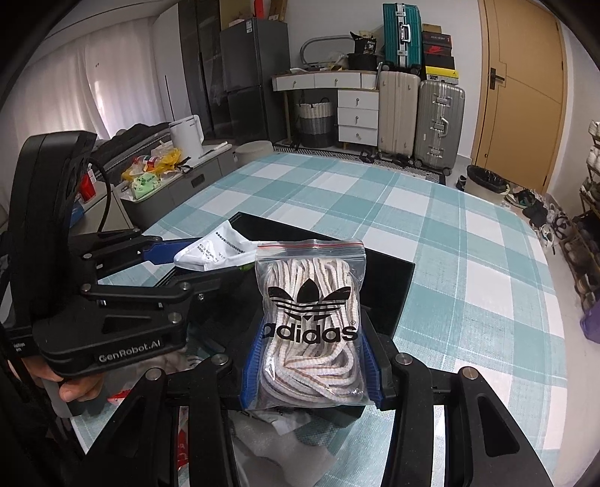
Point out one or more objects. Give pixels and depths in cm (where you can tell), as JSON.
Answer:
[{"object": "side cabinet", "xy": [169, 176], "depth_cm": 77.6}, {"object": "pouch", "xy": [213, 254], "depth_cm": 16.9}, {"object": "black box", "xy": [396, 299]}]

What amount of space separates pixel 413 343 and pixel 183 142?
113.7 centimetres

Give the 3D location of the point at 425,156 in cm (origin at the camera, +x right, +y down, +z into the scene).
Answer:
(86.8, -79.2, 147.8)

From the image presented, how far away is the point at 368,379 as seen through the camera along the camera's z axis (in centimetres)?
7.8

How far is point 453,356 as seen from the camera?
0.563ft

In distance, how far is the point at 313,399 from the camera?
0.079 metres

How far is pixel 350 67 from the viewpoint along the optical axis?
1.331 metres

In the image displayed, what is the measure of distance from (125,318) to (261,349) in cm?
6.7

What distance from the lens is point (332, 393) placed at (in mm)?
78

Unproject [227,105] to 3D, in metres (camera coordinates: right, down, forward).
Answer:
(-0.941, -1.720, 2.017)

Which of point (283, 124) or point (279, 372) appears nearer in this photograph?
point (279, 372)

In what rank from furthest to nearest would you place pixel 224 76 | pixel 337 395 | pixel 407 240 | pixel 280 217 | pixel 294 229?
pixel 224 76
pixel 280 217
pixel 407 240
pixel 294 229
pixel 337 395

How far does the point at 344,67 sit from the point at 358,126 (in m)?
0.533

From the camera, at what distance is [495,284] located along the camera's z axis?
224 mm

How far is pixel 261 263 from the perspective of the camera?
0.147 metres

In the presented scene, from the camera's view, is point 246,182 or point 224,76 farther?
point 224,76

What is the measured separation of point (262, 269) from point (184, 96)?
333.1 centimetres

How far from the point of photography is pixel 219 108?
82.36 inches
